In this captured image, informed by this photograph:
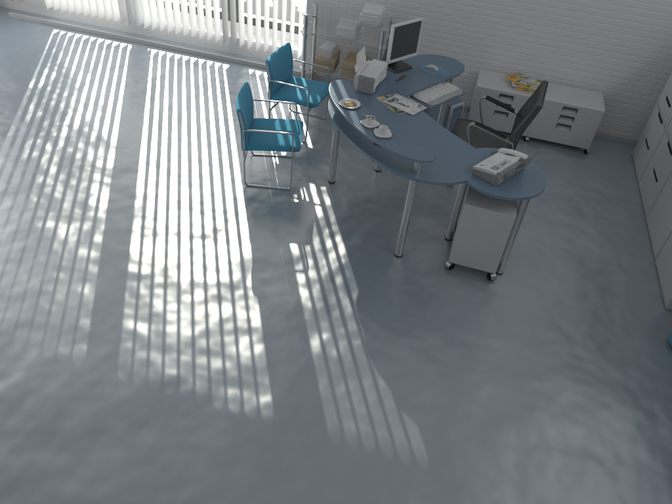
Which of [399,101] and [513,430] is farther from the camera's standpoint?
[399,101]

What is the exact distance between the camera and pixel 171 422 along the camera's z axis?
3219 mm

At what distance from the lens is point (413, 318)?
396cm

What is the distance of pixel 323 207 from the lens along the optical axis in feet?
15.8

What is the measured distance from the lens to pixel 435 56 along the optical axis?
18.0ft

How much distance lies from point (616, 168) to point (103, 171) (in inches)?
188

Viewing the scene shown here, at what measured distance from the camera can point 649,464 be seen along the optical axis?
3.27 meters

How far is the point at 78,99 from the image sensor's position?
229 inches

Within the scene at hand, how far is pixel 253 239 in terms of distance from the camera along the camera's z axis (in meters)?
4.44

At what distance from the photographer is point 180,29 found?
6.90 meters

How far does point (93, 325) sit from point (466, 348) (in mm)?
2392

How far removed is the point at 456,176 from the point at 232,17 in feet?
12.8

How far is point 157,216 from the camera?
4548 millimetres

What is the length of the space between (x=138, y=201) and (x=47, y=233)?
2.33 feet

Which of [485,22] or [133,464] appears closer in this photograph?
[133,464]

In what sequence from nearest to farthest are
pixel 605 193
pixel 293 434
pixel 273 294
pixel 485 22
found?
pixel 293 434, pixel 273 294, pixel 605 193, pixel 485 22

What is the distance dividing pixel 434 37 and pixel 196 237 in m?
3.35

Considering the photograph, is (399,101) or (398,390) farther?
(399,101)

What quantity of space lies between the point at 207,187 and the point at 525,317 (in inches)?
108

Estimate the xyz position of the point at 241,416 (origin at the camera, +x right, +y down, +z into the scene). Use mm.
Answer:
(-531, 927, 3283)

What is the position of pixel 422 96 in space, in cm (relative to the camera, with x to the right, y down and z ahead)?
(74, -132, 492)

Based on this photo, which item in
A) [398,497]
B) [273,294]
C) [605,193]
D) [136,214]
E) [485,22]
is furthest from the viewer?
[485,22]

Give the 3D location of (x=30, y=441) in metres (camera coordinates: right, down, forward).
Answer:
(-1.61, 1.00, 3.06)
